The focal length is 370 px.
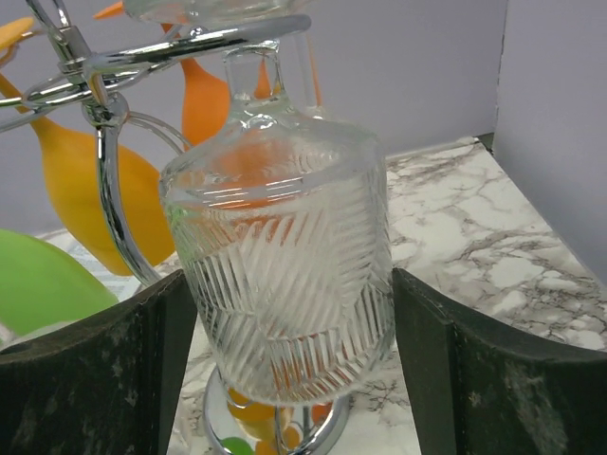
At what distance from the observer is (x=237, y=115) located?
4.40 inches

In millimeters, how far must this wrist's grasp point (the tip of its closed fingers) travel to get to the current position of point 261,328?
35

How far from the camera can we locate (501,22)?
53.0cm

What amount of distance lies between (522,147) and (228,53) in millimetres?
583

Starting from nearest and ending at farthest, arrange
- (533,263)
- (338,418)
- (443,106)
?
1. (338,418)
2. (533,263)
3. (443,106)

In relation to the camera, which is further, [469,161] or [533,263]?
[469,161]

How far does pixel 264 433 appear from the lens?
0.330 meters

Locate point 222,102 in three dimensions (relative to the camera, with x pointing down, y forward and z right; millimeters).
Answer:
(-93, 270, -61)

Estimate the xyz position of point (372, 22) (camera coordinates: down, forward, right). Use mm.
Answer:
(-291, 516, 92)

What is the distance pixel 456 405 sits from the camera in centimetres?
8.2

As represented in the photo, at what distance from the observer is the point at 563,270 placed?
1.328 feet

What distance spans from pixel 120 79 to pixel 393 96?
508 mm

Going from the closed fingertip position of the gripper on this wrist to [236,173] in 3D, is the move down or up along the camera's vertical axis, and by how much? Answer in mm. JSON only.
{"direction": "up", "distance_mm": 35}

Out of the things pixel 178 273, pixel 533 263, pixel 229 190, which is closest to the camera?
pixel 229 190

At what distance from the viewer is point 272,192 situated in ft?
0.328

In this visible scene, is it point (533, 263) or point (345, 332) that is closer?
point (345, 332)

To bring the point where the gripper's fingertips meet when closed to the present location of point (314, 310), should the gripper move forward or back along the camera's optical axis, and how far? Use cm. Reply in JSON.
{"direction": "back", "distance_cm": 3.3}

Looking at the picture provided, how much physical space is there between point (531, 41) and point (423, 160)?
0.214 metres

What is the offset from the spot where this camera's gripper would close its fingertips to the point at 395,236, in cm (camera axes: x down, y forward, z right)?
(-1.1, 35.1, 12.6)

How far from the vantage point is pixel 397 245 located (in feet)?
1.594

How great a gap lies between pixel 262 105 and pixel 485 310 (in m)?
0.367

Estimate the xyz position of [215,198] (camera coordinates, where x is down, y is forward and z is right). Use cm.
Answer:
(-0.9, 10.2, -2.5)

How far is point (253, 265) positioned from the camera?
0.109m

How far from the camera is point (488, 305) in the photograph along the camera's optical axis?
39.4 centimetres

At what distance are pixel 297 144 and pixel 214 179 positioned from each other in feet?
0.084

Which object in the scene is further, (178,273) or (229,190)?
(178,273)

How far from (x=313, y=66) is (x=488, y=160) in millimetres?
307
